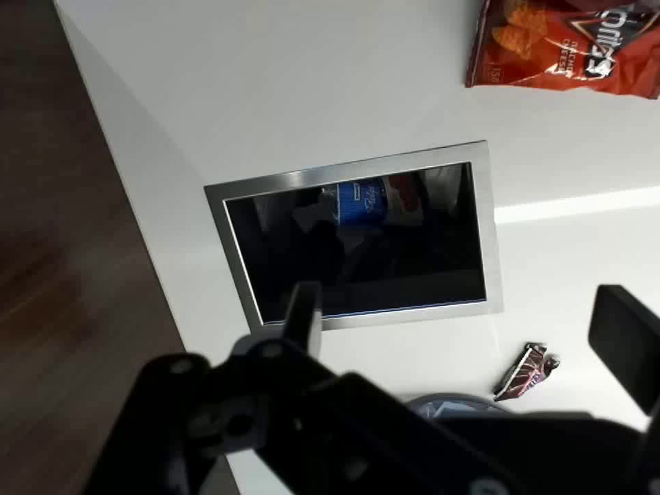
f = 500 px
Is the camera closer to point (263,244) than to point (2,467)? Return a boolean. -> false
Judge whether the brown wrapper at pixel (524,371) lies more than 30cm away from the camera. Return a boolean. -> true
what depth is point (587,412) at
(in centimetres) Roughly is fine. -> 57
